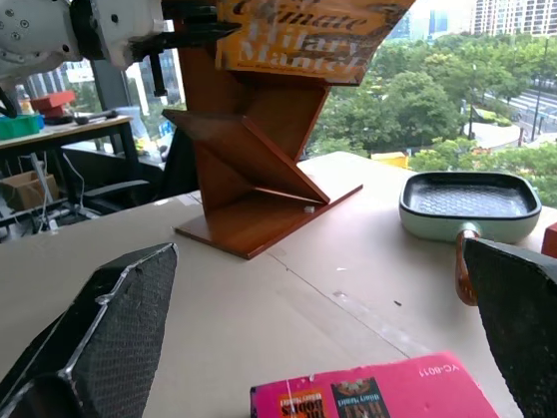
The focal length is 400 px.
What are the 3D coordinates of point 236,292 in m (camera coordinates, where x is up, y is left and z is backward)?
(-0.089, 0.045, -0.415)

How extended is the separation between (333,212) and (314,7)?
28.7cm

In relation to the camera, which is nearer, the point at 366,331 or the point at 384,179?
the point at 366,331

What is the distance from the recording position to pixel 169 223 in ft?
1.987

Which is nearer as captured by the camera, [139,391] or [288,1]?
[139,391]

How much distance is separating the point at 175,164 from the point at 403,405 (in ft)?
2.584

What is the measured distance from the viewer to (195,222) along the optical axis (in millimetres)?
575

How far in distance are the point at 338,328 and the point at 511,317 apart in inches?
10.90

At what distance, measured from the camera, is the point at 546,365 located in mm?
68

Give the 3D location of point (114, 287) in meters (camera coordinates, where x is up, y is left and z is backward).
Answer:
(-0.014, 0.029, -0.070)

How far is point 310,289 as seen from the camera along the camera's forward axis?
401mm

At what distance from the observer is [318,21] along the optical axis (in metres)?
0.379

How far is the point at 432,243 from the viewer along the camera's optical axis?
0.455 metres

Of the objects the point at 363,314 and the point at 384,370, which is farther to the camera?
the point at 363,314

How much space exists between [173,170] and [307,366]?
711mm

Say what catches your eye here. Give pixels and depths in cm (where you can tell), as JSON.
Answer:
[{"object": "wooden bookshelf", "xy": [252, 161]}, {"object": "book", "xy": [316, 16], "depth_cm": 37.1}]

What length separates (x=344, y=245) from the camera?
0.477 metres

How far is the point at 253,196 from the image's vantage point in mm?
646
